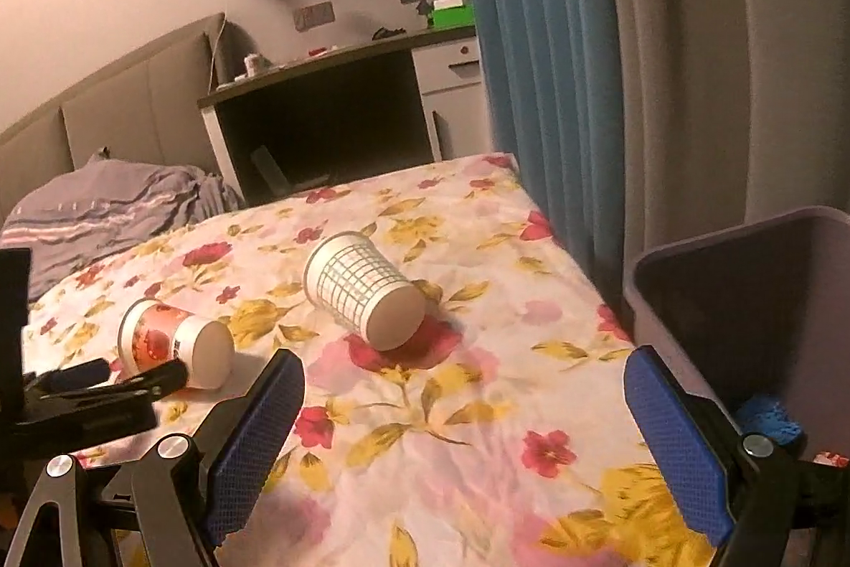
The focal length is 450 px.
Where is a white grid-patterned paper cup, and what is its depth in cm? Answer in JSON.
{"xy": [351, 280], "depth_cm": 29.8}
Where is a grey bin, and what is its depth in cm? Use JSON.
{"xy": [801, 306], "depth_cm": 31.6}
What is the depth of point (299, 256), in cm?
45.7
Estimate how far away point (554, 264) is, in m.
0.364
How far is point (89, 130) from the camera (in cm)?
142.3
